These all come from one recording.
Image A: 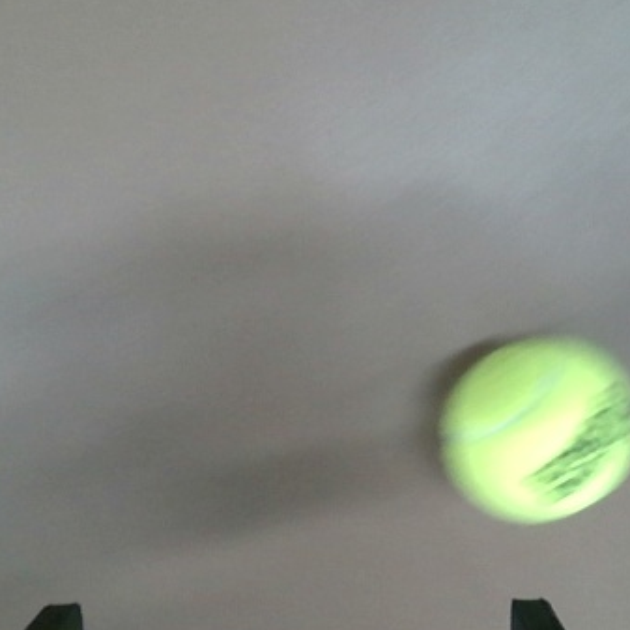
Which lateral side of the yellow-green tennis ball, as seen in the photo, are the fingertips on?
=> Left.
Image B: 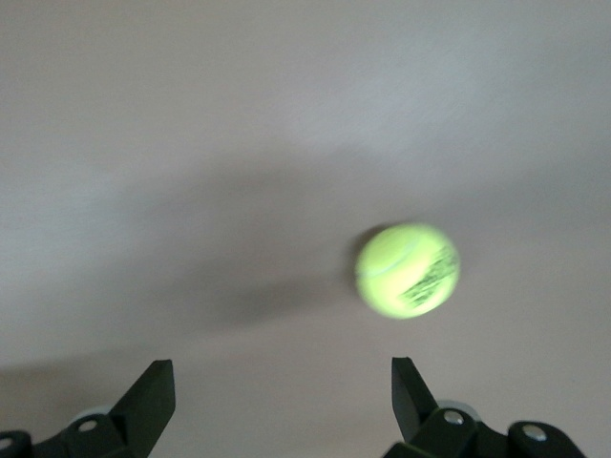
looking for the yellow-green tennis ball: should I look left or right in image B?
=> Right.
